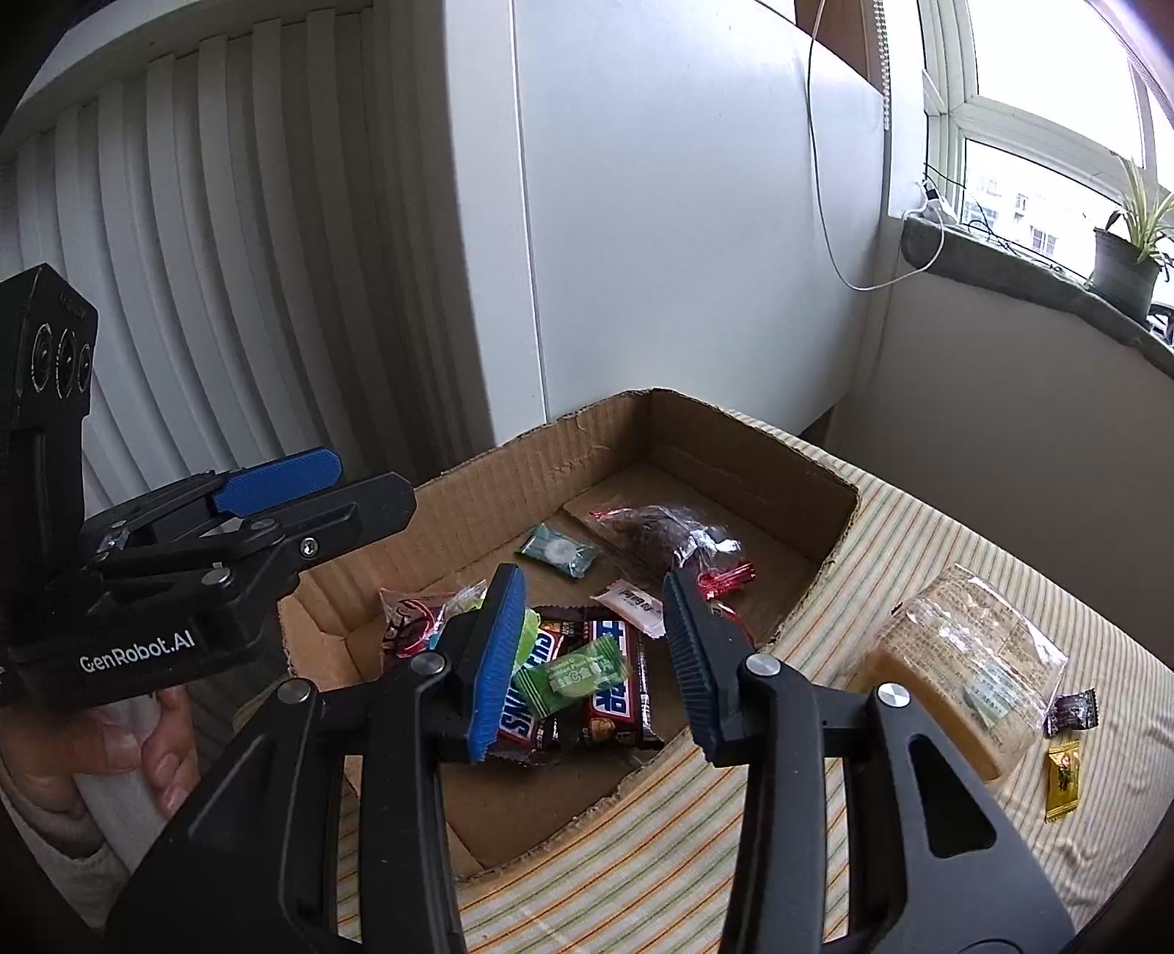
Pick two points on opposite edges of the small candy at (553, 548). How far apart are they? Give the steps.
Physical size ≈ 4.0 cm
Opposite edges: (529, 537), (590, 565)
Size in pixels = √((590 - 529)² + (565 - 537)²) = 67 px
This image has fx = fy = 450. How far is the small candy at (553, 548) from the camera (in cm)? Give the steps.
Distance from the camera = focal length × physical size / size in pixels = 450 × 4.0 / 67 = 26.9 cm
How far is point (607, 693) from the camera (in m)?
0.167
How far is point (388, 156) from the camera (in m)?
0.211
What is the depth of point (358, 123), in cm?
20.7
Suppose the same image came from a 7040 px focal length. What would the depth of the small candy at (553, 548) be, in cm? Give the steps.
Distance from the camera = focal length × physical size / size in pixels = 7040 × 4.0 / 67 = 420.3 cm
